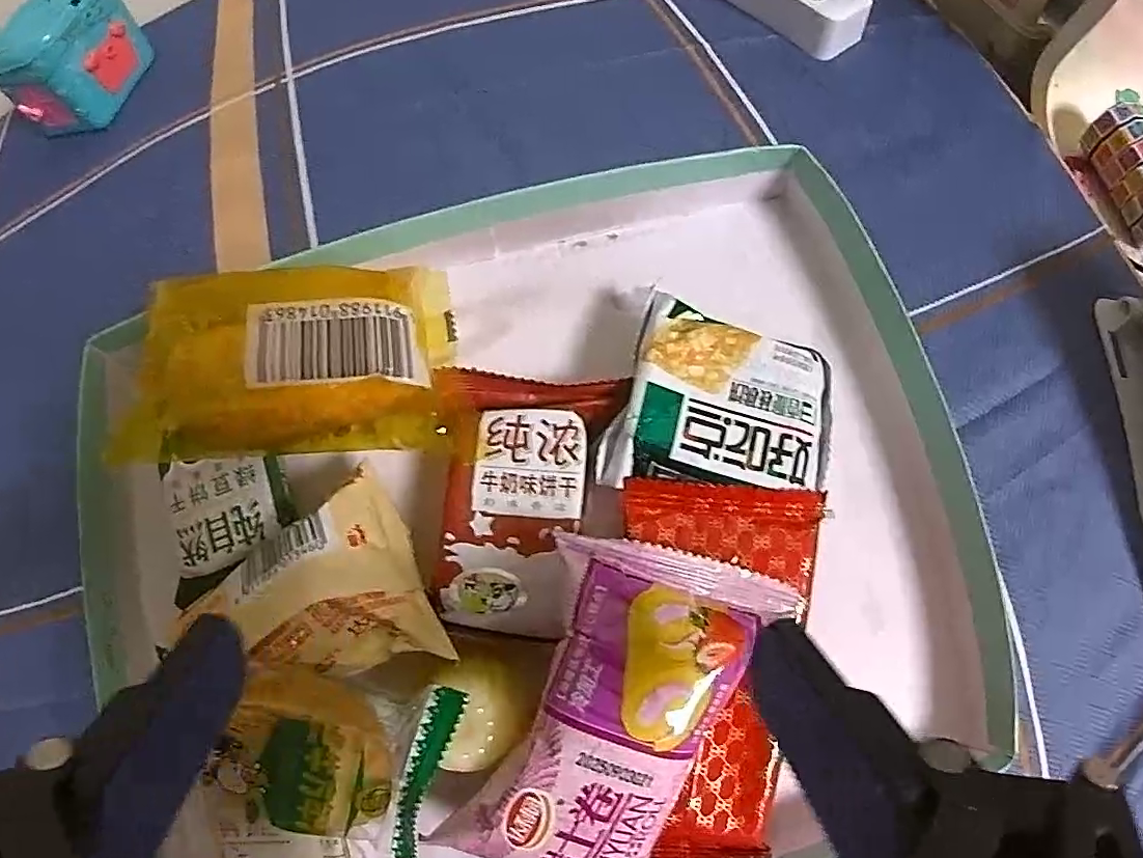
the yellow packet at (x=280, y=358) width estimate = 0.052m.
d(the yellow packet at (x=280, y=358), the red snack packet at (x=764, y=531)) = 0.138m.
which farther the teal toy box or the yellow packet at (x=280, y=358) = The teal toy box.
